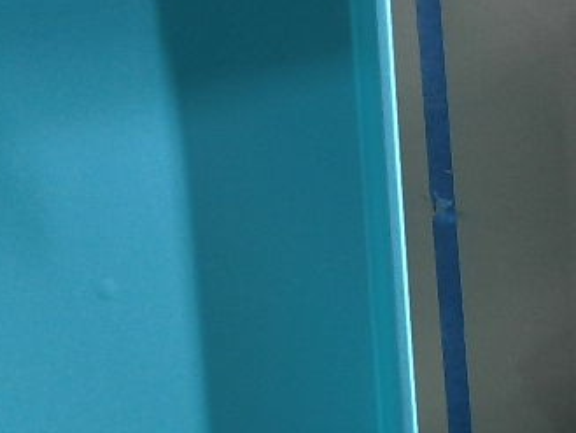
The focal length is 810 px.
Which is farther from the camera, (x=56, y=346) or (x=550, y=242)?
(x=56, y=346)

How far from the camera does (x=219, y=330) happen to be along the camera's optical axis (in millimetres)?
347

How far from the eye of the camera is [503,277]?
335mm

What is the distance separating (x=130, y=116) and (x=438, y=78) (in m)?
0.128

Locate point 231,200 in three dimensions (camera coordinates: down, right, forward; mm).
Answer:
(-6, -23, 342)

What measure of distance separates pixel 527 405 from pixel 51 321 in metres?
0.205

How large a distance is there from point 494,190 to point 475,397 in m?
0.088

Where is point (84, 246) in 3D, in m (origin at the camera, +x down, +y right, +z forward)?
(0.013, -0.085, 0.349)

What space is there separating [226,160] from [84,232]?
0.219 feet

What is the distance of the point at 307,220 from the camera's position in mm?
340

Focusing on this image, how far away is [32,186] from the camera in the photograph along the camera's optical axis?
349 millimetres

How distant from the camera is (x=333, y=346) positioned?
0.343 meters

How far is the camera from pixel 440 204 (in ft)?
1.098

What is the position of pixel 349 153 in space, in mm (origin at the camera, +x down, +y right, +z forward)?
(-26, 25, 336)

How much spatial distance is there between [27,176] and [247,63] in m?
0.103

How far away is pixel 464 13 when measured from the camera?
0.328 meters

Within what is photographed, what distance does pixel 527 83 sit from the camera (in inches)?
12.91

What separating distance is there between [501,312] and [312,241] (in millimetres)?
85

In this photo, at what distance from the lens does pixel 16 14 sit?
34.4 cm

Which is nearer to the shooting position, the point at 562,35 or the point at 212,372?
the point at 562,35
